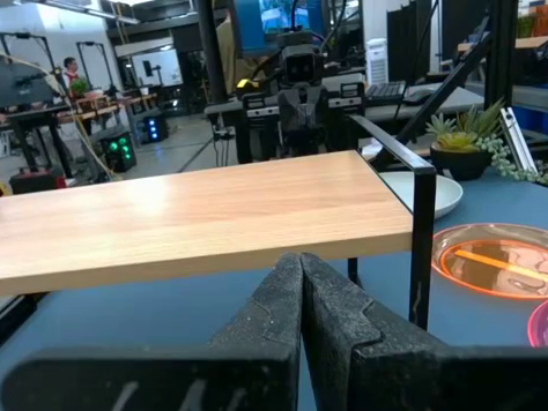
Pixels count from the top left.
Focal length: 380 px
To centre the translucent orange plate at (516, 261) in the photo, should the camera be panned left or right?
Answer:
Right
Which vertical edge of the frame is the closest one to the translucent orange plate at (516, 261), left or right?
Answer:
Right
